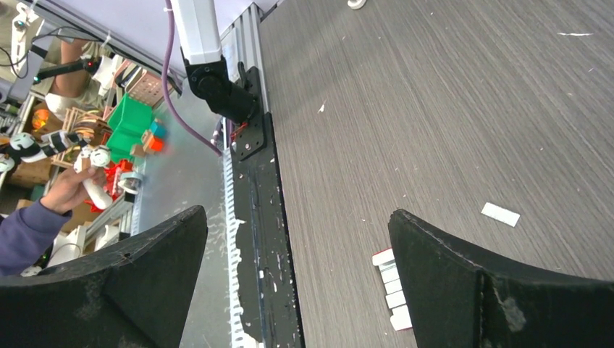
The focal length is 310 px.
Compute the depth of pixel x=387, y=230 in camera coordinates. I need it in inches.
About 13.8 in.

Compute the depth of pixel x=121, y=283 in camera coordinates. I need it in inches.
About 3.1 in.

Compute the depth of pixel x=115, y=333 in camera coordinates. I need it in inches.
About 3.0 in.

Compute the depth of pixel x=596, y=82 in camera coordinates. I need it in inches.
About 10.4 in.

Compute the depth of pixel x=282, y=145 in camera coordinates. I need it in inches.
About 20.1 in.

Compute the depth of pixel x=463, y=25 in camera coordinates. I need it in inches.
About 14.3 in.

